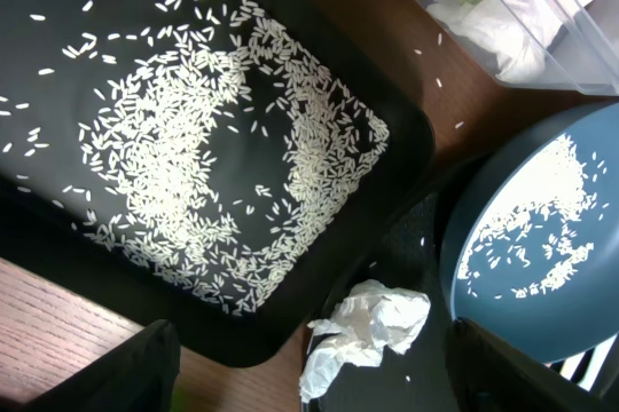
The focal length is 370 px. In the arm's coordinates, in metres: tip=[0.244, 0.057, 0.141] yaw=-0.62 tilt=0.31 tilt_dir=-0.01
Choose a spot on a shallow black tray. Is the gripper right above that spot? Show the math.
Shallow black tray: pixel (8, 222)
Going straight down, the gripper lands at: (251, 198)
Offset right in the image ≈ -0.129 m
Offset up in the image ≈ -0.004 m
Image right, in the arm's axes = (cos(yaw), sin(yaw)) = (cos(-0.62), sin(-0.62)) = (0.814, -0.581)
Image up, in the arm's axes = (-sin(yaw), cos(yaw)) = (0.581, 0.814)
Move = offset right · image right + offset up · image up = -0.129 · (0.814, -0.581) + (-0.004) · (0.581, 0.814) = (-0.107, 0.072) m
Target = tip + move = (0.244, 0.057) + (-0.107, 0.072) = (0.137, 0.129) m
Distance to move = √((-0.107)² + 0.072²) = 0.129 m
Lined up (within 0.02 m)? 0.129 ≥ 0.02, so no
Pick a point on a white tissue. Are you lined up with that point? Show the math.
White tissue: pixel (377, 318)
Going straight down, the gripper lands at: (251, 198)
Offset right in the image ≈ 0.074 m
Offset up in the image ≈ -0.076 m
Image right, in the arm's axes = (cos(yaw), sin(yaw)) = (cos(-0.62), sin(-0.62)) = (0.814, -0.581)
Image up, in the arm's axes = (-sin(yaw), cos(yaw)) = (0.581, 0.814)
Move = offset right · image right + offset up · image up = 0.074 · (0.814, -0.581) + (-0.076) · (0.581, 0.814) = (0.016, -0.105) m
Target = tip + move = (0.244, 0.057) + (0.016, -0.105) = (0.260, -0.048) m
Distance to move = √(0.016² + (-0.105)²) = 0.106 m
Lined up (within 0.02 m)? 0.106 ≥ 0.02, so no
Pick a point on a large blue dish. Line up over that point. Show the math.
Large blue dish: pixel (554, 324)
Going straight down, the gripper lands at: (251, 198)
Offset right in the image ≈ 0.238 m
Offset up in the image ≈ -0.115 m
Image right, in the arm's axes = (cos(yaw), sin(yaw)) = (cos(-0.62), sin(-0.62)) = (0.814, -0.581)
Image up, in the arm's axes = (-sin(yaw), cos(yaw)) = (0.581, 0.814)
Move = offset right · image right + offset up · image up = 0.238 · (0.814, -0.581) + (-0.115) · (0.581, 0.814) = (0.127, -0.232) m
Target = tip + move = (0.244, 0.057) + (0.127, -0.232) = (0.371, -0.175) m
Distance to move = √(0.127² + (-0.232)²) = 0.264 m
Lined up to begin with (within 0.02 m)? 0.264 ≥ 0.02, so no
